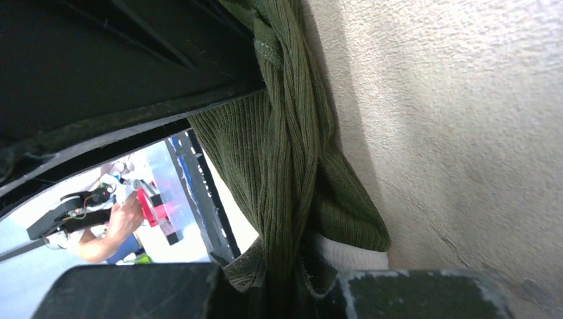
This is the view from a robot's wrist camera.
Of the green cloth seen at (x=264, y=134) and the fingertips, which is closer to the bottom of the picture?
The fingertips are closer to the bottom edge than the green cloth seen at (x=264, y=134).
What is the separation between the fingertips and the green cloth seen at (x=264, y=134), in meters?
About 0.06 m straight-line.
